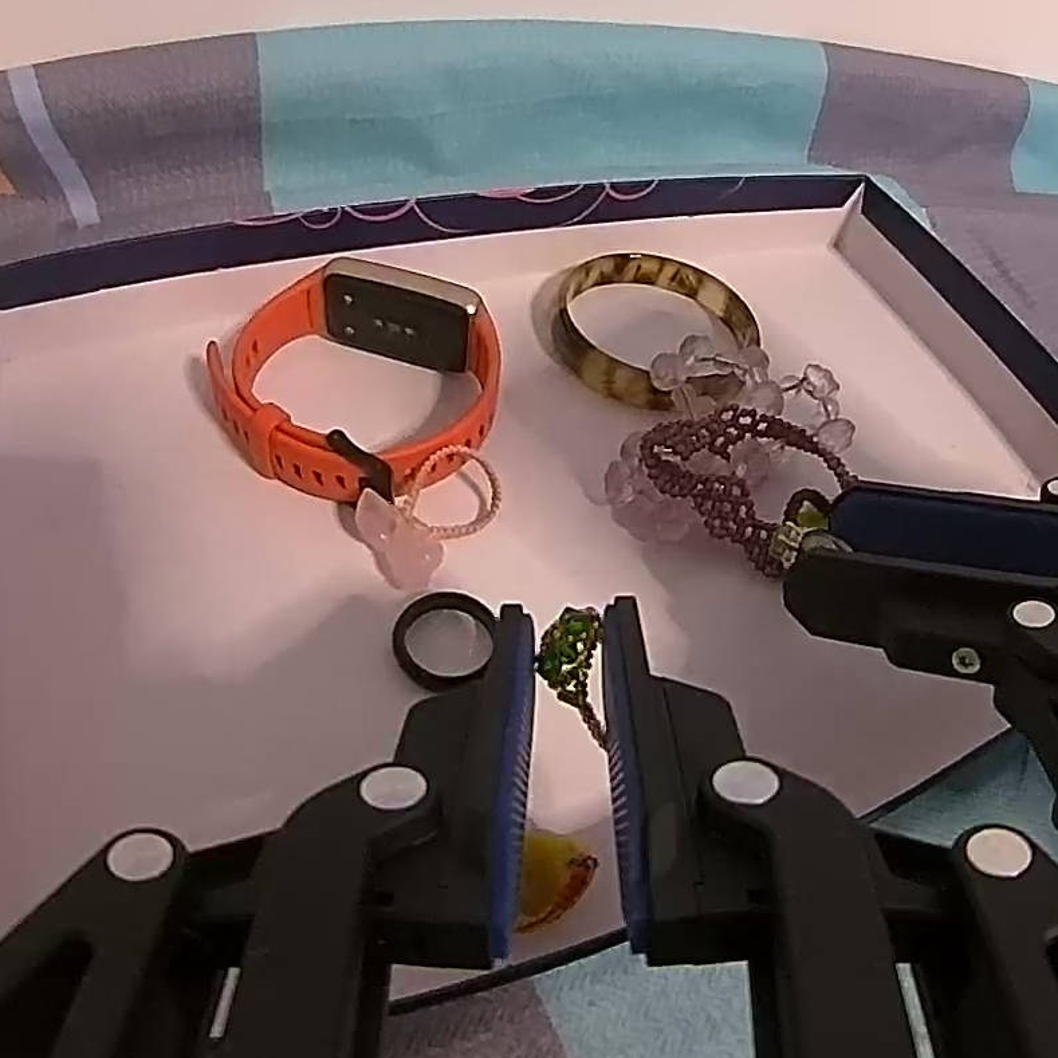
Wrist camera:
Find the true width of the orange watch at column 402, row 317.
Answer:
Around 6.8 cm
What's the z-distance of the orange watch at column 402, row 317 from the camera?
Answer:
Around 20.6 cm
